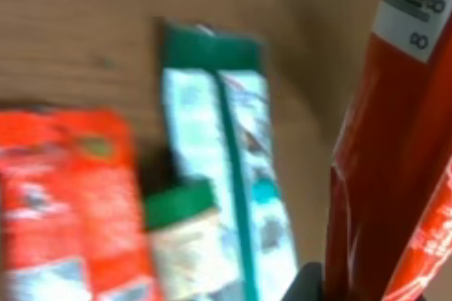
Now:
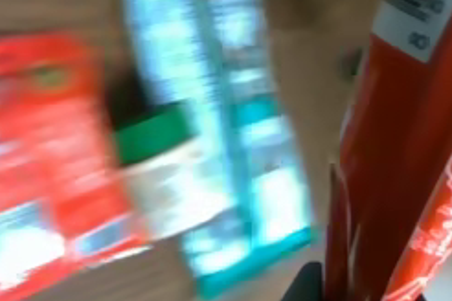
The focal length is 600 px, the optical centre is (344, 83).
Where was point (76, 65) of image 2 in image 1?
[118, 138]
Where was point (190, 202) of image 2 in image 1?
[208, 267]
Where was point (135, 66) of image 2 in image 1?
[167, 142]
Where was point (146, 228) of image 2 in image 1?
[165, 290]
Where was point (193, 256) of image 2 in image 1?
out of view
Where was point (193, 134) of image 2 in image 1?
[214, 204]
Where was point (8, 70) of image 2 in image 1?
[65, 138]
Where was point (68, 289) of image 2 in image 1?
out of view
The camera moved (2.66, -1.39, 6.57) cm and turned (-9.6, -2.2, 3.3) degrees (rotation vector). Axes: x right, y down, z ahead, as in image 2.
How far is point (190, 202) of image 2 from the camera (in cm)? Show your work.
In image 1: (208, 267)
Lens distortion: small
Corrected for the turn = (208, 267) rotated by (9.6, 2.2, -3.3) degrees = (244, 167)
Disparity in x = 244 − 190 = 54 px
Pixels from centre = 244 − 344 = -100 px
Depth = (focal length × move right − pixels from centre × move ahead) / disparity = (600 × 2.66 − (-100) × 6.57) / 54 = (1596 − (-657)) / 54 = 2253 / 54 = 41.7 cm
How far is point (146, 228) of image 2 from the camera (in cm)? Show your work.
In image 1: (165, 290)
Lens distortion: small
Corrected for the turn = (165, 290) rotated by (9.6, 2.2, -3.3) degrees = (206, 190)
Disparity in x = 206 − 146 = 60 px
Pixels from centre = 206 − 344 = -138 px
Depth = (focal length × move right − pixels from centre × move ahead) / disparity = (600 × 2.66 − (-138) × 6.57) / 60 = (1596 − (-906.66)) / 60 = 2502.66 / 60 = 41.7 cm
